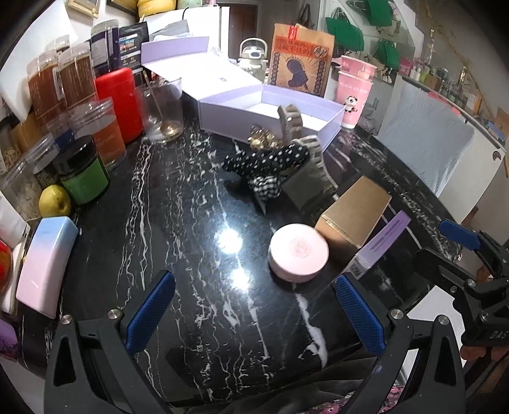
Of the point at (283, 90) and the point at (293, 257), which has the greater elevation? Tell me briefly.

The point at (283, 90) is higher.

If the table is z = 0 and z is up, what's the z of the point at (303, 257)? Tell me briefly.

It's 0.023 m up.

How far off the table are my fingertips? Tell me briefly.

The drop is 0.034 m.

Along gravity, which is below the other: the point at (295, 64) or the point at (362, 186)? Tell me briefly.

The point at (362, 186) is lower.

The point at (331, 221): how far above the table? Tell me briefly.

Its height is 0.038 m.

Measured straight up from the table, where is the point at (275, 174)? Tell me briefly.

Its height is 0.033 m.

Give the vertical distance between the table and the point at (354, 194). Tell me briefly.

It's 0.039 m up.

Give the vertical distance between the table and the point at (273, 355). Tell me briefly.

It's 0.000 m up.

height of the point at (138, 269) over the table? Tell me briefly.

Its height is 0.000 m.

